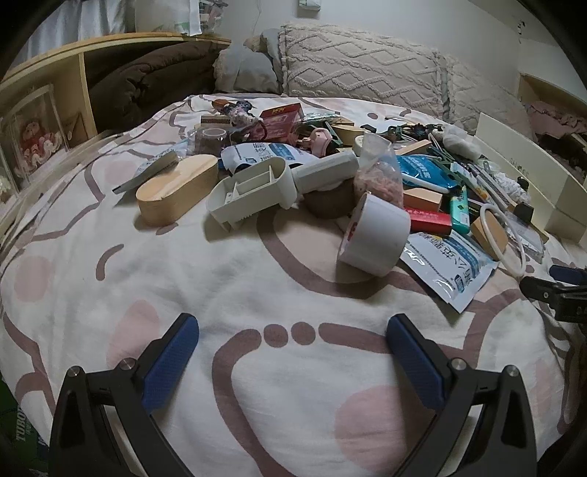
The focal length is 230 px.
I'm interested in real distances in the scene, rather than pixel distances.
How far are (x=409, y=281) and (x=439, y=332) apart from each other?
37mm

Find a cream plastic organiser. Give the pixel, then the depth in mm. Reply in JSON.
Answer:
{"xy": [253, 193], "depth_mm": 131}

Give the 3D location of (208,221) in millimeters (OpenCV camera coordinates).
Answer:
(-60, -22, 155)

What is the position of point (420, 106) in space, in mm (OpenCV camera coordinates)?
(513, -576, 644)

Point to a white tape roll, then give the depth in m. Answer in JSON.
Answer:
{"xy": [376, 235], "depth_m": 0.107}

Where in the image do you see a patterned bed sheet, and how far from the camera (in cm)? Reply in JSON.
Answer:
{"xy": [228, 279], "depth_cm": 11.9}

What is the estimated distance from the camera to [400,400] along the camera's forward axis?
7.5 centimetres

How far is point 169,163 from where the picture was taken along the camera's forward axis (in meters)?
0.163

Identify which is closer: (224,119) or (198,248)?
(198,248)

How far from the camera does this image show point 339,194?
0.505 feet

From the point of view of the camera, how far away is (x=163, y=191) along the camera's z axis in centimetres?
14.2

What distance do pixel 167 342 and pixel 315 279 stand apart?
0.083 metres

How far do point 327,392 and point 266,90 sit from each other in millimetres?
988

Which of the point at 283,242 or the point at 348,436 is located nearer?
the point at 348,436

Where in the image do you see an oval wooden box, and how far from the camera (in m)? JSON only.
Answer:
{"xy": [176, 189], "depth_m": 0.145}

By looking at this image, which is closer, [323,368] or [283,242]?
[323,368]

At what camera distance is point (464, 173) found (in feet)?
0.600

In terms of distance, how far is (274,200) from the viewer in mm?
136

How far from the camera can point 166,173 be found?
16.1cm

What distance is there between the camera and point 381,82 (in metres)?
0.613

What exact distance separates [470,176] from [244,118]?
0.890ft
